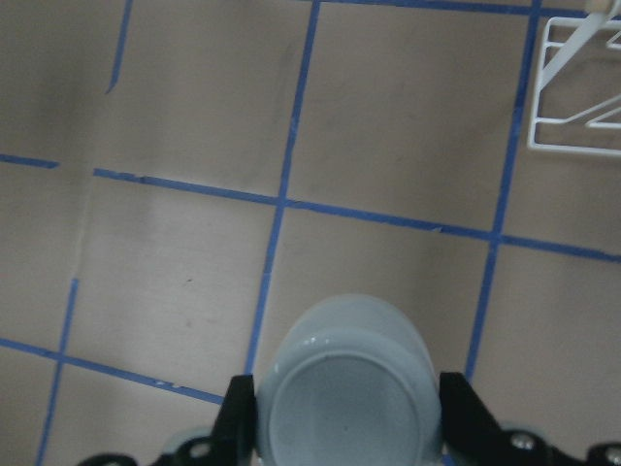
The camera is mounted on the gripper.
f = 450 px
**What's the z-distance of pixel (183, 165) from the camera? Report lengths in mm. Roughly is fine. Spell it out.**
five hundred forty-five millimetres

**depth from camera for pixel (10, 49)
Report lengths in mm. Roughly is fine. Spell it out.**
five hundred ninety-nine millimetres

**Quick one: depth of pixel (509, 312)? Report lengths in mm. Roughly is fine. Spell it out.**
four hundred seventy millimetres

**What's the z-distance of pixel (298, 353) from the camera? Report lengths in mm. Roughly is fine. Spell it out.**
one hundred forty millimetres

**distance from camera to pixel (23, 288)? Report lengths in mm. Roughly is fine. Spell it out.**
five hundred eighty-six millimetres

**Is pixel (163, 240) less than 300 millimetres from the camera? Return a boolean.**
false

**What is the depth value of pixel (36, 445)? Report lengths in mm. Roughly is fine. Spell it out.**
five hundred seventy-seven millimetres

